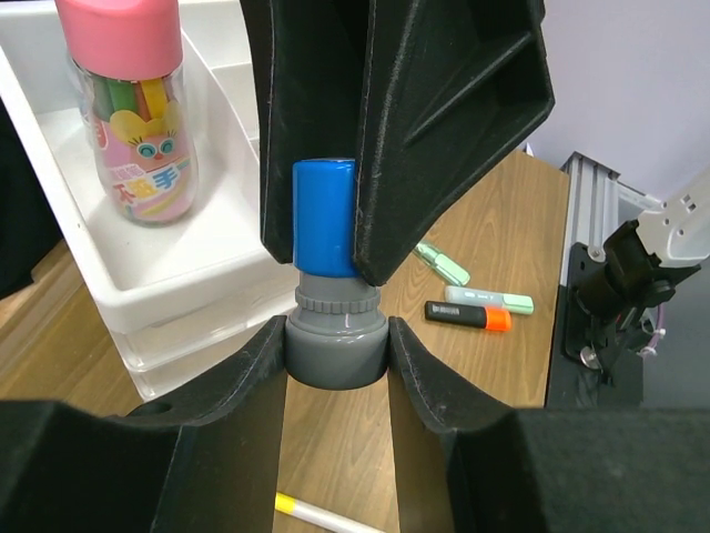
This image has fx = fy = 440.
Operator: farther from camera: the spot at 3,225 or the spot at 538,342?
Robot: The spot at 538,342.
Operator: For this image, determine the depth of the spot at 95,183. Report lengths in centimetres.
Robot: 24.8 centimeters.
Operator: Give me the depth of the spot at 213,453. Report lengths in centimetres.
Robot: 6.6 centimeters.
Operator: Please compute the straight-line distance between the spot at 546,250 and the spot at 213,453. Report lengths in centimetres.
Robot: 64.0 centimeters.
